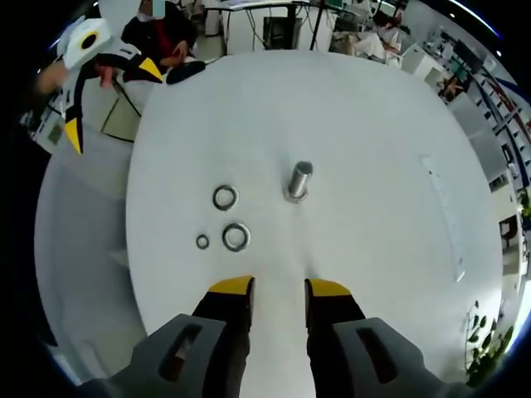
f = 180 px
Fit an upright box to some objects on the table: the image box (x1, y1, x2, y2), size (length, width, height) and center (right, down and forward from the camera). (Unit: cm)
- metal bolt: [285, 161, 313, 203]; [2.3, 2.3, 6.5]; [3.8, -1.5, 19.8] cm

